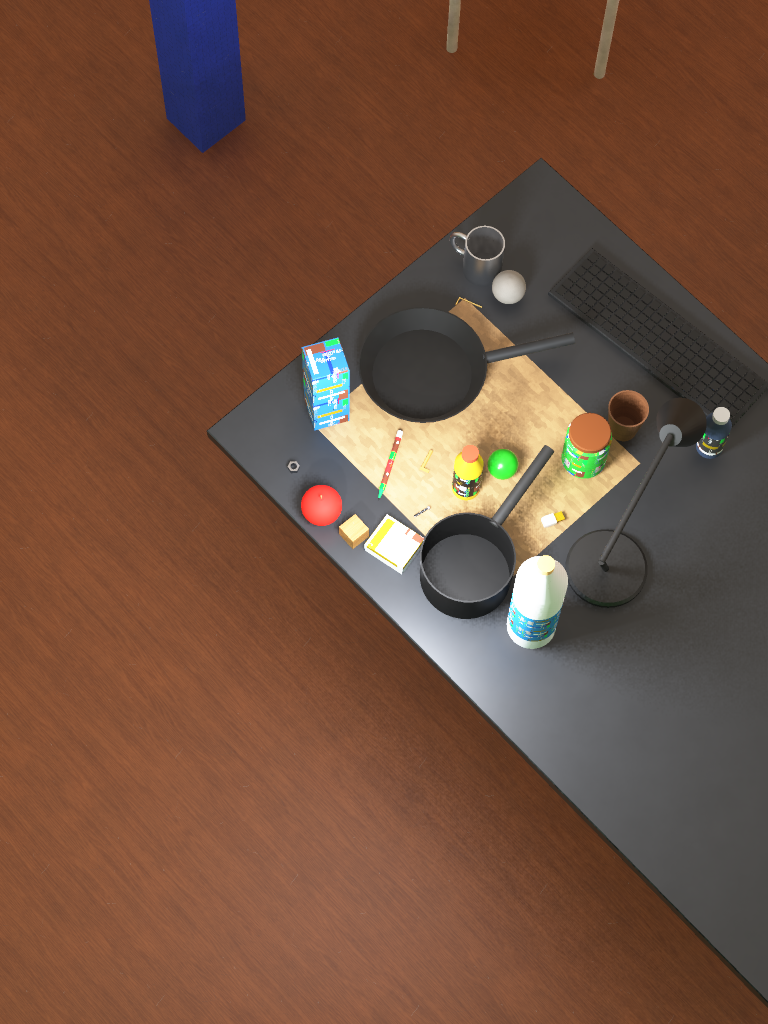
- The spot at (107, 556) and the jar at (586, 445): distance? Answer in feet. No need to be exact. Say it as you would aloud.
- Five feet.
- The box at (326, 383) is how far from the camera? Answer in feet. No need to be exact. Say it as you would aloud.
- Twelve feet.
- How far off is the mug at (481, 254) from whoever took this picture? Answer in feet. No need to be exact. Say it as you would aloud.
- Thirteen feet.
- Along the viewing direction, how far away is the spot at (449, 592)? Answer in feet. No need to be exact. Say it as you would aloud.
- Twelve feet.
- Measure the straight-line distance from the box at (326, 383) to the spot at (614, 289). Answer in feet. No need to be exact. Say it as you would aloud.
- Two feet.
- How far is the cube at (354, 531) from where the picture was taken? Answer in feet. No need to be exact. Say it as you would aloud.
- Twelve feet.
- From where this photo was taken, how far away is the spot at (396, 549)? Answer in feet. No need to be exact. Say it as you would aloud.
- Twelve feet.
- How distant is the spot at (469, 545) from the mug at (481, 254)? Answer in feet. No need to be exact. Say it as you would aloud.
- Two feet.
